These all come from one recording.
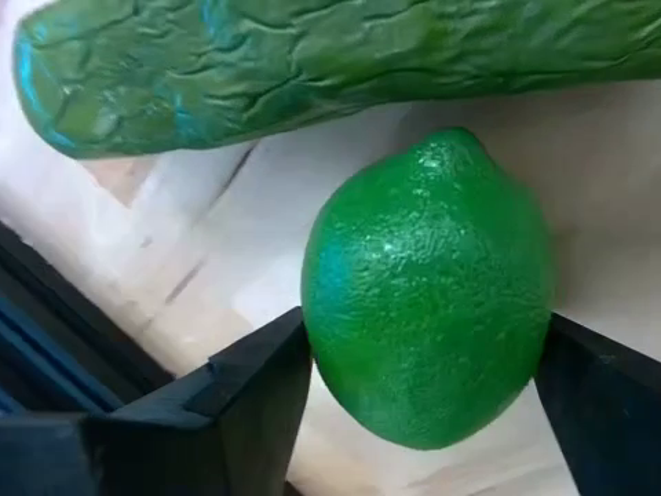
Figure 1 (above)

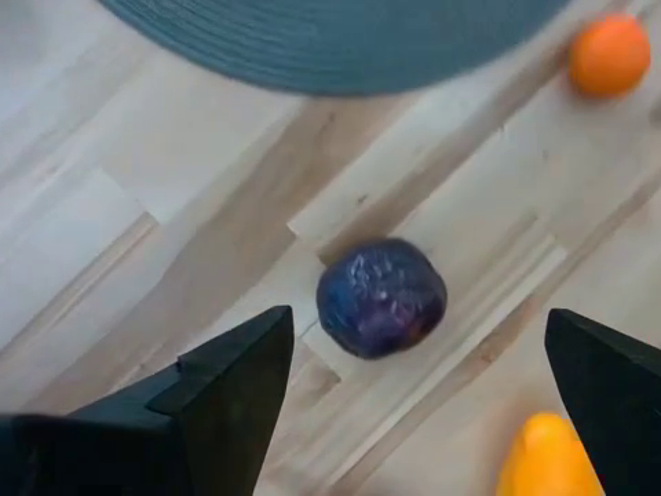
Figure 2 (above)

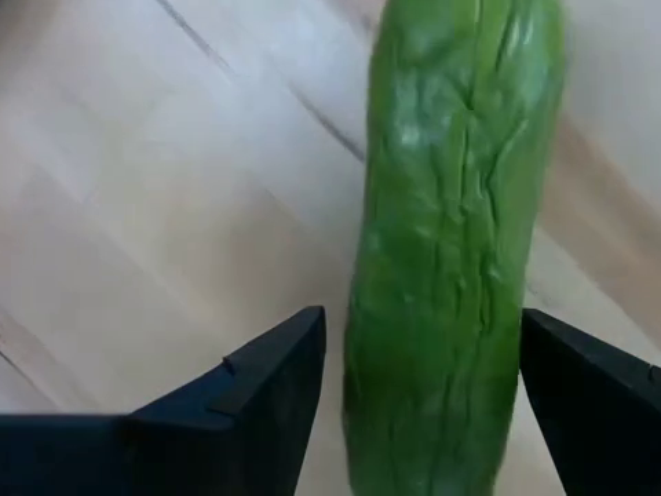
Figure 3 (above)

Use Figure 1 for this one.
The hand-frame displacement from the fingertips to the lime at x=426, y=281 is 0.1 in to the left, 0.9 in up and 1.0 in back.
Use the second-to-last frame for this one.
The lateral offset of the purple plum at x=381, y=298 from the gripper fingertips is 0.5 in to the left.
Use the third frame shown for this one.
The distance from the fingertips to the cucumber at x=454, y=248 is 1.3 in.
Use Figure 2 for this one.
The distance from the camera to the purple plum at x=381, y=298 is 8.2 in.
